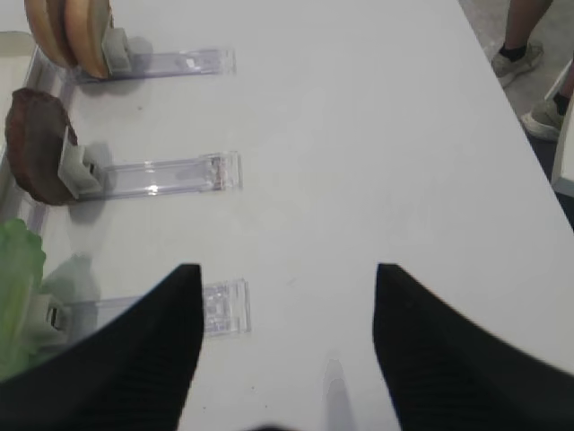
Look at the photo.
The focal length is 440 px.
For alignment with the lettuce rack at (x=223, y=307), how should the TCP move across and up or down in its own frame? 48 mm to the left; 126 mm down
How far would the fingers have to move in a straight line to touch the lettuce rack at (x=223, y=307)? 217 mm
